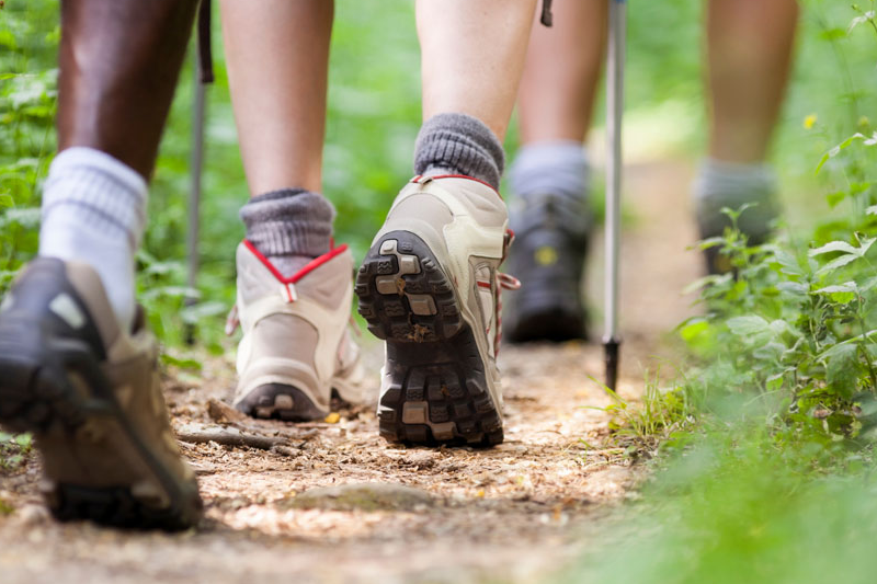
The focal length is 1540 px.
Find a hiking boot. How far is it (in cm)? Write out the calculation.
Position in the image: (86, 400)
Edges: (18, 277), (158, 527)
Size in the image = √((158 - 18)² + (527 - 277)²) = 287 px
Actual size ≈ 22.1 cm
Distance = focal length × actual size / size in the image = 1540 × 22.1 / 287 = 118.6 cm
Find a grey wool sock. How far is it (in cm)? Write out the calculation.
Position in the image: (458, 149)
Edges: (418, 138), (504, 160)
Size in the image = √((504 - 418)² + (160 - 138)²) = 89 px
Actual size ≈ 9.2 cm
Distance = focal length × actual size / size in the image = 1540 × 9.2 / 89 = 159.2 cm
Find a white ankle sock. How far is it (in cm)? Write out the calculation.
Position in the image: (95, 219)
Edges: (71, 147), (128, 329)
Size in the image = √((128 - 71)² + (329 - 147)²) = 191 px
Actual size ≈ 15.2 cm
Distance = focal length × actual size / size in the image = 1540 × 15.2 / 191 = 122.6 cm
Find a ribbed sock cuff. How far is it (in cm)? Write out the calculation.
Position in the image: (98, 192)
Edges: (49, 167), (146, 216)
Size in the image = √((146 - 49)² + (216 - 167)²) = 109 px
Actual size ≈ 8.7 cm
Distance = focal length × actual size / size in the image = 1540 × 8.7 / 109 = 122.9 cm
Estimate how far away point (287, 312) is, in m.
1.790
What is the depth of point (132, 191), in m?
1.251
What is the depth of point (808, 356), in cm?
159.1
